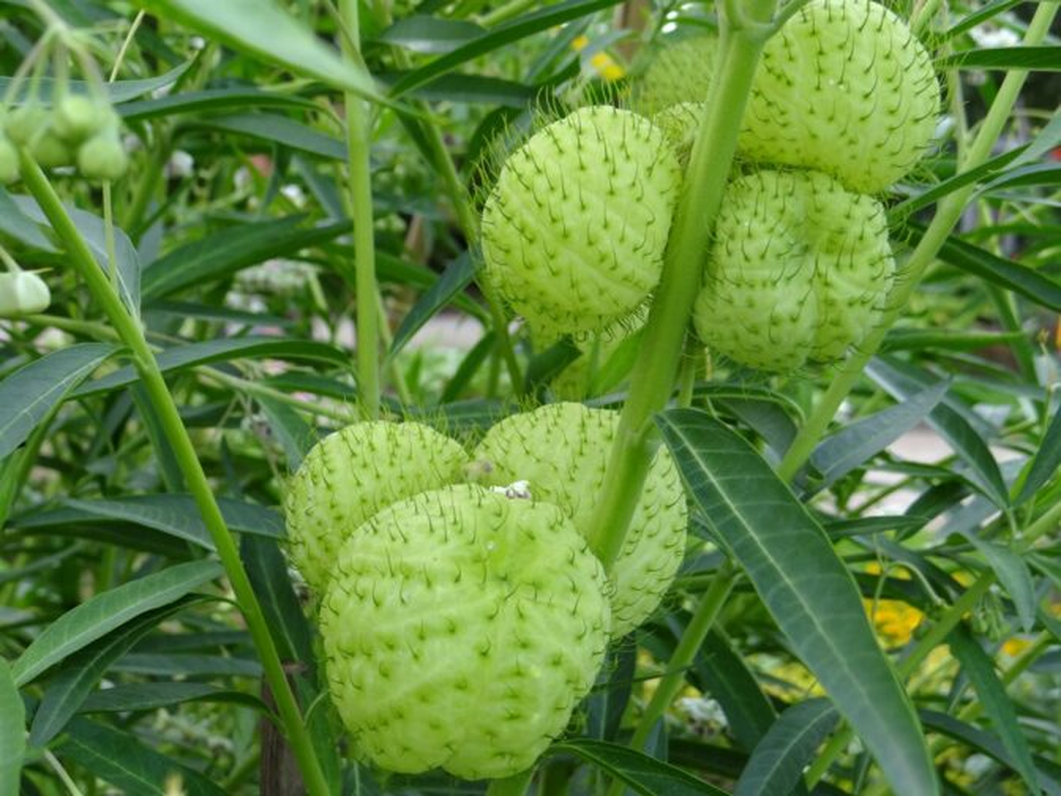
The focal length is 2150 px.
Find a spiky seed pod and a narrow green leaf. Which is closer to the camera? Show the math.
Spiky seed pod: at (463, 630), depth ≈ 43.3 cm
Narrow green leaf: at (218, 356), depth ≈ 57.8 cm
Depths: 43.3 < 57.8
Closer: spiky seed pod
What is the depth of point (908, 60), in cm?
46.9
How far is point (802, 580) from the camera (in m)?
0.42
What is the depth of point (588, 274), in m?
0.45
